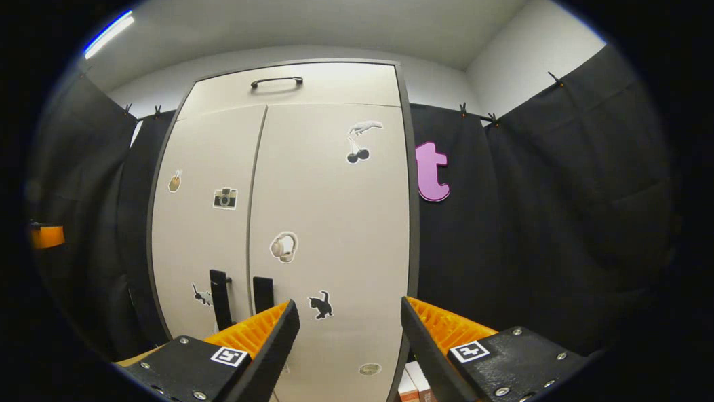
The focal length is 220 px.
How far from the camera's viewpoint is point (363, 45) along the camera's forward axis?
1.619 metres

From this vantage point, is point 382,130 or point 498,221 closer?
point 382,130

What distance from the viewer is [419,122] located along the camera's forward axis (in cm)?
94.2

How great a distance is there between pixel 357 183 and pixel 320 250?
0.127m

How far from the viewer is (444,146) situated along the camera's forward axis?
91.4cm

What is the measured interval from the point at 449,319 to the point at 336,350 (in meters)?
0.274

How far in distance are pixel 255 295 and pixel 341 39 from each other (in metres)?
2.321

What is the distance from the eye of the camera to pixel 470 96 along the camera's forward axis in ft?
5.432

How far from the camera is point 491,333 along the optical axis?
7.3 centimetres

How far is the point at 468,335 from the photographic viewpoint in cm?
7.9

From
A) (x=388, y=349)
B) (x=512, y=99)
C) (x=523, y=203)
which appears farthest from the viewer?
(x=512, y=99)

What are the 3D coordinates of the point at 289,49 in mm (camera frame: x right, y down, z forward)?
(-631, -1685, 1538)

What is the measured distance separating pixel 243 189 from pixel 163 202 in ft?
0.620

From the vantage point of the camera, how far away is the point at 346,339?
276mm

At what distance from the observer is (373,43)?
1597 mm

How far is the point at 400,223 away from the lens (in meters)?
0.324

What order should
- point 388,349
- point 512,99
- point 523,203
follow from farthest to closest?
point 512,99
point 523,203
point 388,349

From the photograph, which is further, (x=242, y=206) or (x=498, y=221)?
(x=498, y=221)

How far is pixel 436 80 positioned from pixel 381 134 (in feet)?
6.177

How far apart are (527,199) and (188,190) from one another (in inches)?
44.71

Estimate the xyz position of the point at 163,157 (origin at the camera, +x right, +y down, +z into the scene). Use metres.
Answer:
(-0.400, -0.102, 0.305)

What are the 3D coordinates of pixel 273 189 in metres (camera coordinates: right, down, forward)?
(-0.125, -0.019, 0.307)

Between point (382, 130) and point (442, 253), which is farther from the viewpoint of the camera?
point (442, 253)
